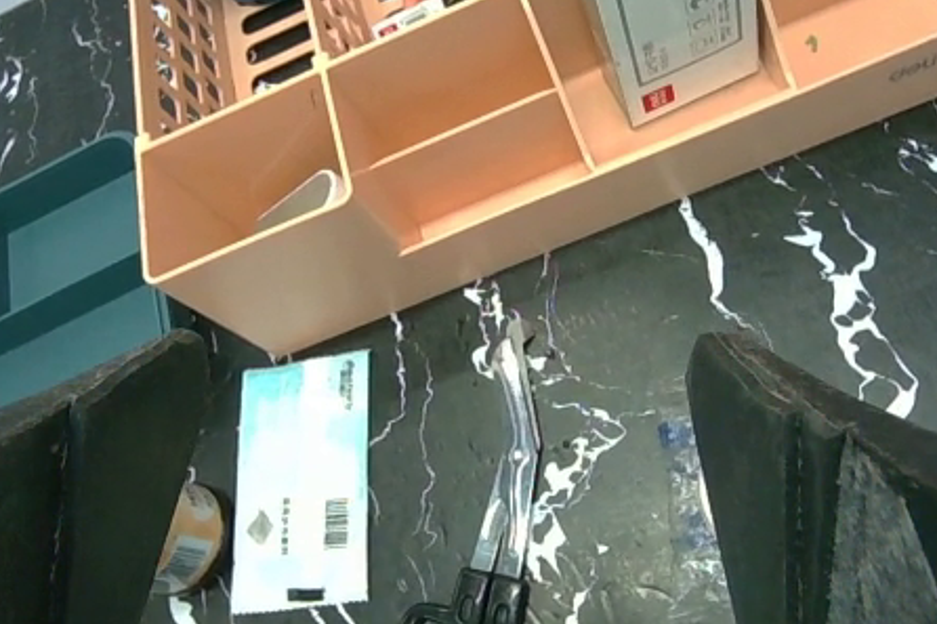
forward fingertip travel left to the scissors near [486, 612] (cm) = 0.6
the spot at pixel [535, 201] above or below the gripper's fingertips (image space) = above
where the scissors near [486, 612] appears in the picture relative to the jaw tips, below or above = below
